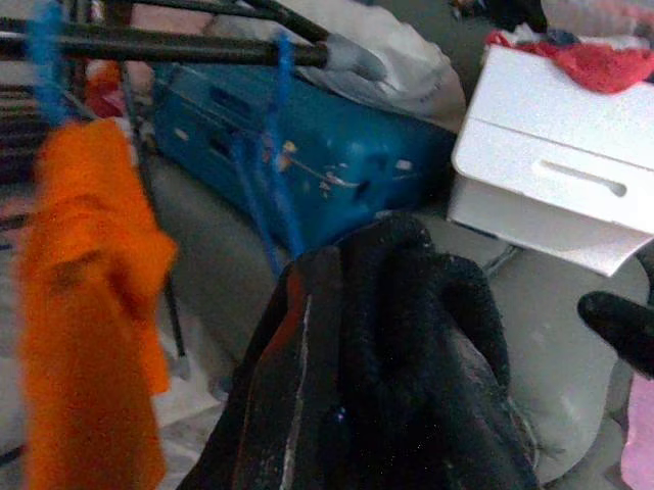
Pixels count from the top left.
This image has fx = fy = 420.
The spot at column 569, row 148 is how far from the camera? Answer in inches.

24.8 in, roughly.

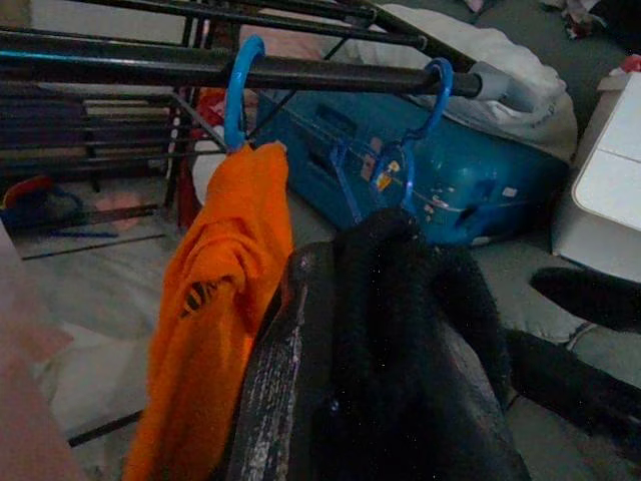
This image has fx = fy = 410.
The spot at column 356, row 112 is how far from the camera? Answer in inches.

28.9 in, roughly.

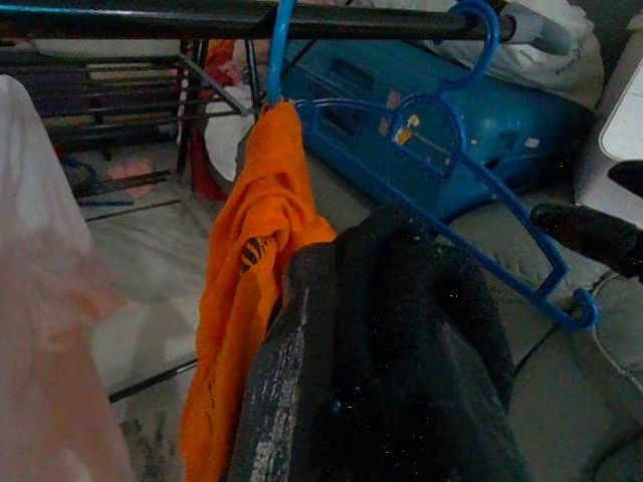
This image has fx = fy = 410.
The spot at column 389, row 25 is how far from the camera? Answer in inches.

9.9 in, roughly.

